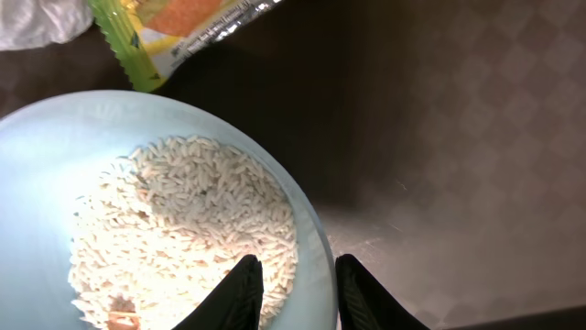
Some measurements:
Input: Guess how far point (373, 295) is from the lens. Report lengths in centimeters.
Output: 6.8 centimeters
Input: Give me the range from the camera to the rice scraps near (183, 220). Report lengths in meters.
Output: 0.114 meters
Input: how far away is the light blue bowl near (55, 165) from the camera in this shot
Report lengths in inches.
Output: 4.1 inches
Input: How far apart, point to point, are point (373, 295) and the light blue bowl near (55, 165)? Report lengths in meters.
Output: 0.113 meters
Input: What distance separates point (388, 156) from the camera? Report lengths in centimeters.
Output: 12.3 centimeters
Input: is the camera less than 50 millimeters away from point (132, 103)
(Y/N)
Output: N
